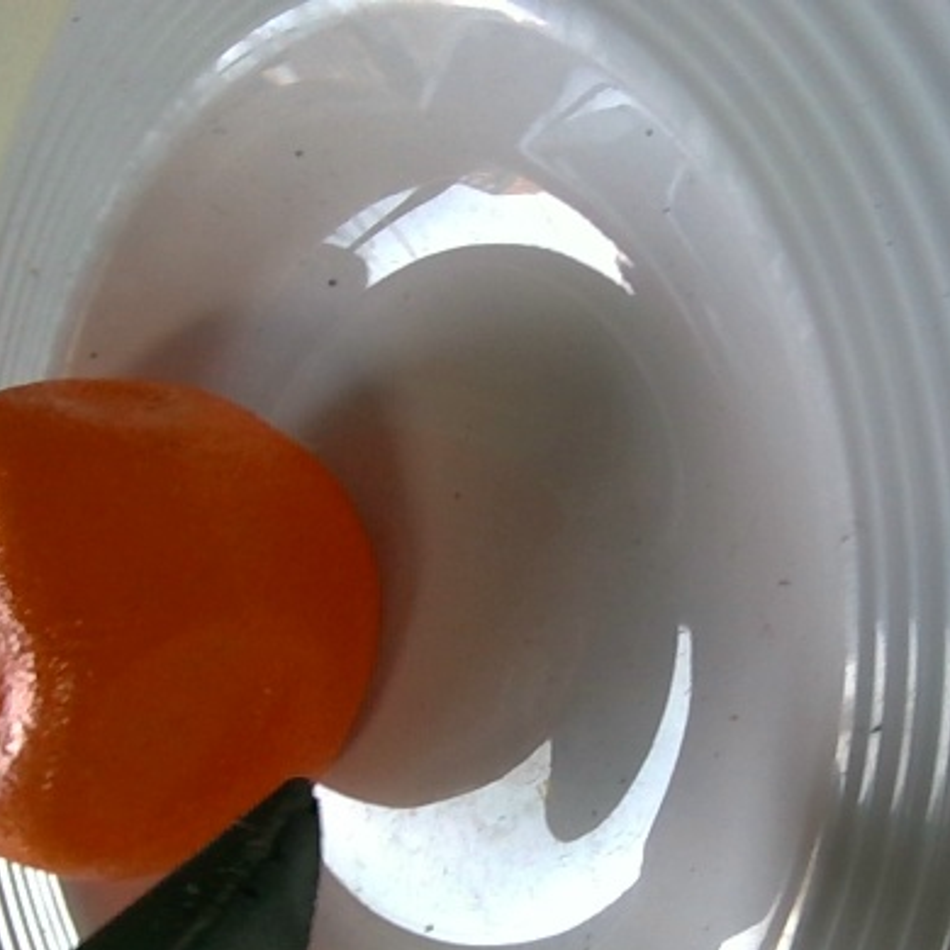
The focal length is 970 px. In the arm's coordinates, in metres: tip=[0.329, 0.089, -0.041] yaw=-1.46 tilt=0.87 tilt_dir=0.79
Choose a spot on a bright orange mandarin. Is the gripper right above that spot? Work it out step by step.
Bright orange mandarin: pixel (127, 615)
Spot straight below the gripper: (731, 806)
Error right in the picture ≈ -0.060 m
Error up in the picture ≈ 0.021 m
Picture right, in the arm's axes = (cos(yaw), sin(yaw)) = (cos(-1.46), sin(-1.46)) = (0.111, -0.994)
Picture up, in the arm's axes = (-sin(yaw), cos(yaw)) = (0.994, 0.111)
Move = error right × picture right + error up × picture up = -0.060 × (0.111, -0.994) + 0.021 × (0.994, 0.111) = (0.014, 0.062) m
New position = tip + move = (0.329, 0.089) + (0.014, 0.062) = (0.343, 0.151) m
Distance to move = √(0.014² + 0.062²) = 0.064 m
Lined up (within 0.02 m)? 0.064 ≥ 0.02, so no
